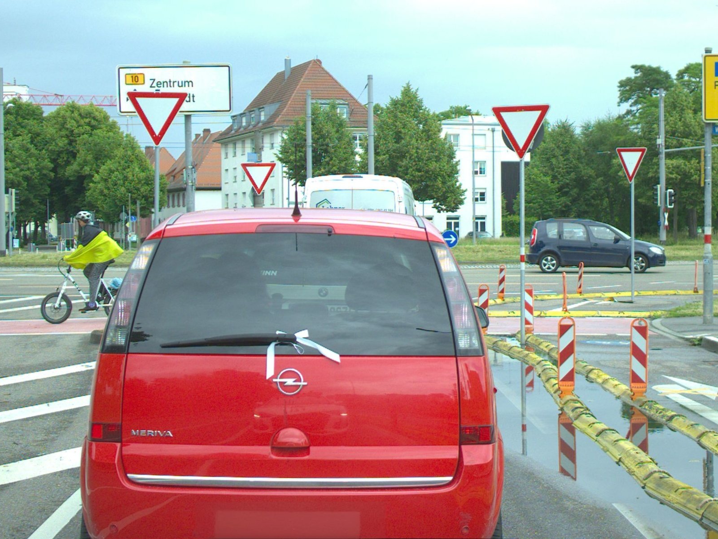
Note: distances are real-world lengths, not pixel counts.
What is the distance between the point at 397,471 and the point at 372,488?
11 cm

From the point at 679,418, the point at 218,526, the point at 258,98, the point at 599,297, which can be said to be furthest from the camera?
the point at 599,297

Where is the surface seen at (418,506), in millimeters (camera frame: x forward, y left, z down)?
(5648, -221, 865)

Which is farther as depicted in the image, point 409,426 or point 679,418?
point 679,418

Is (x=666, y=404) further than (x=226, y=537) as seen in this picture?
Yes

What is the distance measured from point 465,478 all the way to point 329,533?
54 centimetres

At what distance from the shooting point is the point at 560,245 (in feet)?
150

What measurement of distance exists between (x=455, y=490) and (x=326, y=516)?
0.49 m

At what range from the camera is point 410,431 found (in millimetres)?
5615

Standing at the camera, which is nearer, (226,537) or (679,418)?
(226,537)

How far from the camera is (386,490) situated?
5.61 meters

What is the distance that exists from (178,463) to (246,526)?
337 mm

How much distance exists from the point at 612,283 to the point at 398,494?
112 ft

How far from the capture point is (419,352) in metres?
5.68

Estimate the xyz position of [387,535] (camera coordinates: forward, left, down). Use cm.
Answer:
(558, -10, 96)

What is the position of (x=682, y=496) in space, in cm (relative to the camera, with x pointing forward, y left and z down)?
(869, -183, 127)

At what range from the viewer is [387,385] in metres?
5.63

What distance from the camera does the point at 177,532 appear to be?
559 centimetres

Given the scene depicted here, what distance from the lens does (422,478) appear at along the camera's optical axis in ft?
18.5

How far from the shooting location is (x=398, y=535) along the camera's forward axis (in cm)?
558

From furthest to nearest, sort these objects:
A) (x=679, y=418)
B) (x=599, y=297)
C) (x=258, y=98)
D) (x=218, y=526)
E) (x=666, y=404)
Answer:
(x=599, y=297), (x=258, y=98), (x=666, y=404), (x=679, y=418), (x=218, y=526)

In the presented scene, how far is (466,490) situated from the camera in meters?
5.64

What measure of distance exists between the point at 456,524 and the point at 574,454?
328 inches
